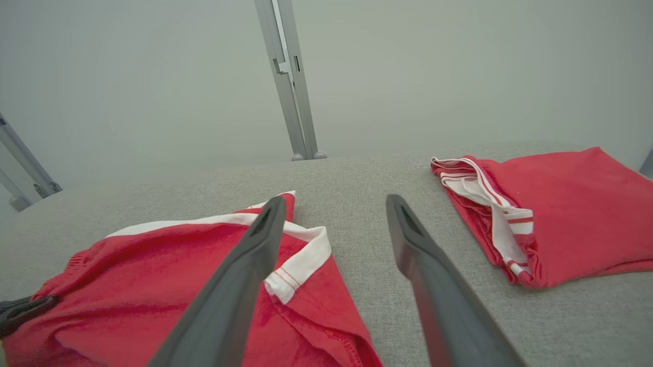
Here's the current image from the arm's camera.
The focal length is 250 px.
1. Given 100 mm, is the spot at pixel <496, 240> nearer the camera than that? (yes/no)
no
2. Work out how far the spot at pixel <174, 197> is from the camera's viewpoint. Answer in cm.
38.0 cm
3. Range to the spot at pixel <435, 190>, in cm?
30.6 cm
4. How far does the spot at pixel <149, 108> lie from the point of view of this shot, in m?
0.723 m
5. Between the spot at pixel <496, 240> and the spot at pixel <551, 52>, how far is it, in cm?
60.7 cm
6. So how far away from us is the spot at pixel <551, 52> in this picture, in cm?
54.9 cm
